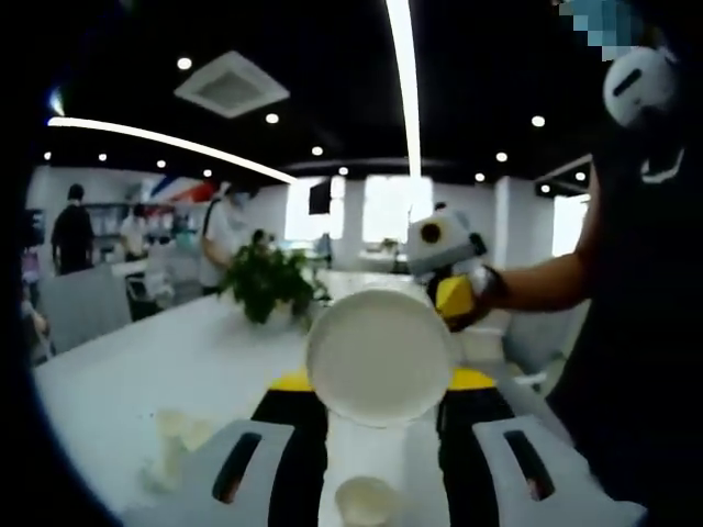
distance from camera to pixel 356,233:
5.4 metres
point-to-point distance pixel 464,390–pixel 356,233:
5.5 metres
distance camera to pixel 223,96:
1.4 metres
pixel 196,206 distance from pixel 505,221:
6.5 metres
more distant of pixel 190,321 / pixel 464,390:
pixel 190,321
